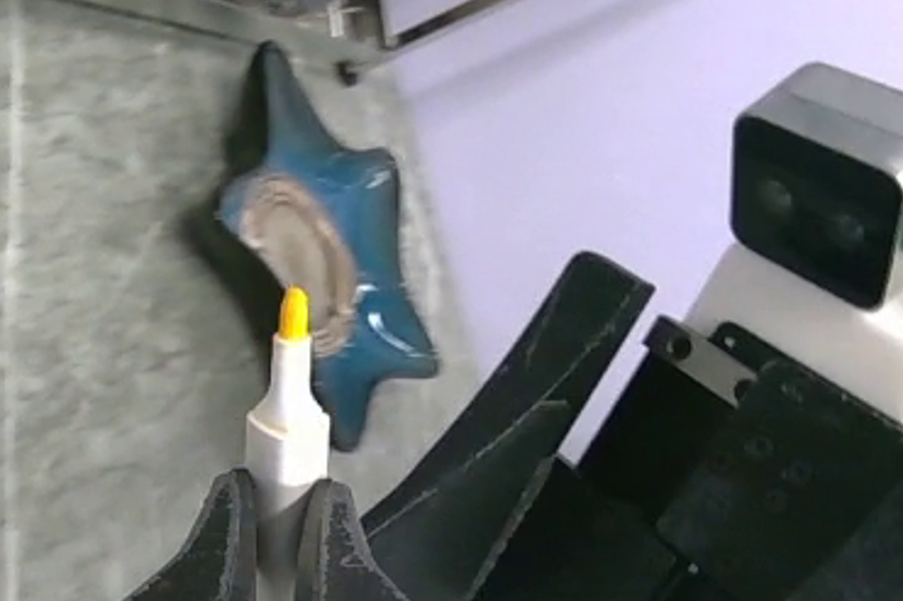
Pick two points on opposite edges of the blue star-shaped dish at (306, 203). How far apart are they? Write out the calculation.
True size ~ 18.5 cm
Edges: (253, 62), (380, 380)
Size in the image = sqrt((380 - 253)**2 + (380 - 62)**2) = 342 px
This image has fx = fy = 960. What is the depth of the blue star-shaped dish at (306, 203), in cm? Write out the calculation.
Depth = focal length * true size / size in the image = 960 * 18.5 / 342 = 51.9 cm
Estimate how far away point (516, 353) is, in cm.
23.6
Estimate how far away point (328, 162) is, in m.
0.560
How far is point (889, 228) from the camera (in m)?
0.193
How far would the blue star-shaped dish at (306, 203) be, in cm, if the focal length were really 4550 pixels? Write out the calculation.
Depth = focal length * true size / size in the image = 4550 * 18.5 / 342 = 246.1 cm
